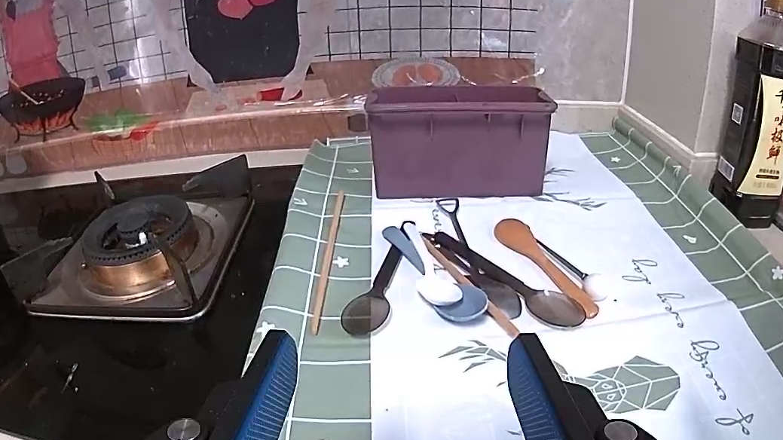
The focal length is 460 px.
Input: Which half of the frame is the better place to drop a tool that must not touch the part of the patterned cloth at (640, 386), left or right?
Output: left
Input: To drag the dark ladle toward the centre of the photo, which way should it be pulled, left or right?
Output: left
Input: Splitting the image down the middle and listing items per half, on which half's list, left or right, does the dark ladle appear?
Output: right
